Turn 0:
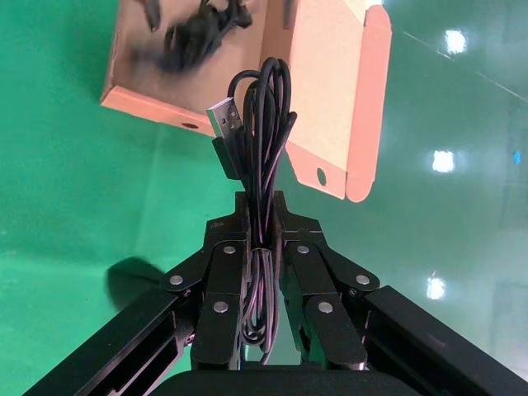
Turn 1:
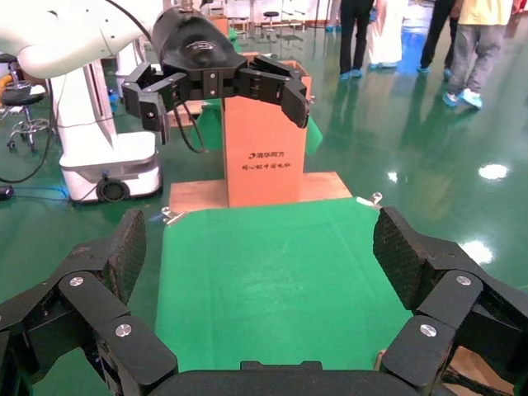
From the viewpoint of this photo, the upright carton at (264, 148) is 74.3 in away.
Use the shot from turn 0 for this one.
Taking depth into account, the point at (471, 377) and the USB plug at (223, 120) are 4.3 in apart.
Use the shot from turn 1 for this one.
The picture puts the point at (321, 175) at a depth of 94.8 in.
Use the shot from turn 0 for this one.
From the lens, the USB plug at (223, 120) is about 5.5 in away.
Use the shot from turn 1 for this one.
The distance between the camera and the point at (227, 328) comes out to 26.3 in.
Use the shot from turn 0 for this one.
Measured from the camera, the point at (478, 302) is 28.8 in away.
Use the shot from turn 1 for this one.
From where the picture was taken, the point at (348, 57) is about 161.4 in away.
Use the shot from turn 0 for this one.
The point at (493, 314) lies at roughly 30.2 in from the camera.
